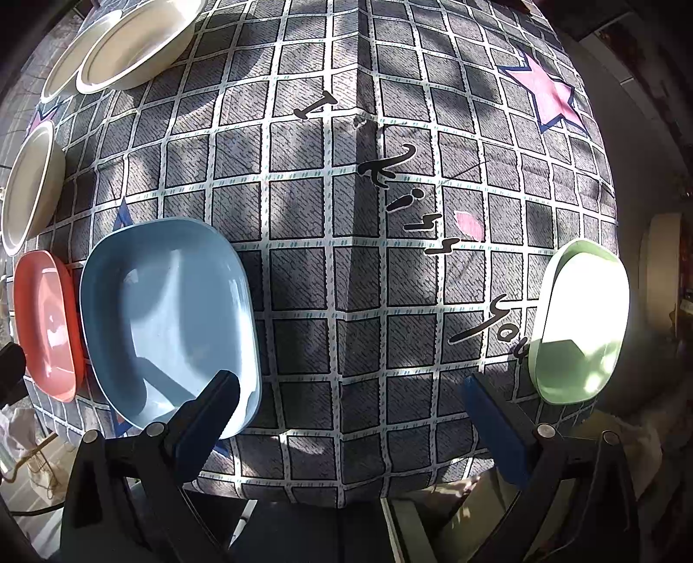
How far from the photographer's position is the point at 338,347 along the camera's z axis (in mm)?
270

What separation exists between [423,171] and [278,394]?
0.945ft

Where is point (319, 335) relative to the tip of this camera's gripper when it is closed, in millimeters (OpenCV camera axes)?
(-31, 4, 138)

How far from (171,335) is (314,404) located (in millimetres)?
177

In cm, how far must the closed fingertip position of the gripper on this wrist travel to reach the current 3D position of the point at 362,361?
14.9

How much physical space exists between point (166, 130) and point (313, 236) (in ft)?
0.773

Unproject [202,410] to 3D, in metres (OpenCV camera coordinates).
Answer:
(-0.049, 0.038, 0.073)

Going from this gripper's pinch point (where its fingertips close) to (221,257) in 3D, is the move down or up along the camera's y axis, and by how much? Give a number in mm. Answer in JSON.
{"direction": "up", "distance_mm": 73}

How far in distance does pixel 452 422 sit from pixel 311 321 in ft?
0.726

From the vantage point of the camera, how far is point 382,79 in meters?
0.236

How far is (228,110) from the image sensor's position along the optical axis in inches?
8.90

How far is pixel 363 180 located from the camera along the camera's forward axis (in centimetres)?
25.3

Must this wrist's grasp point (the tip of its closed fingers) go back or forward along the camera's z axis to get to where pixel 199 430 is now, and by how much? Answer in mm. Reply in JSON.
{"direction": "back", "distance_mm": 62}

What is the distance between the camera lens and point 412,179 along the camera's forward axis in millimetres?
257

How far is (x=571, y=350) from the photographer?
29.1 centimetres

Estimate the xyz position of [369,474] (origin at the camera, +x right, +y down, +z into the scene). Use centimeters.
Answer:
(2.6, 23.3, 29.3)

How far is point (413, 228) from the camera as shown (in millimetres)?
264

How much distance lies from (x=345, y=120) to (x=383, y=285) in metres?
0.182

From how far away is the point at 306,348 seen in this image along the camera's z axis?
268 mm

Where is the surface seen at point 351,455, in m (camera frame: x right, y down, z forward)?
(0.002, 0.196, 0.286)

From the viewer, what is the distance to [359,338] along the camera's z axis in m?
0.270

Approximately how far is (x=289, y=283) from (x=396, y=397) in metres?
0.171
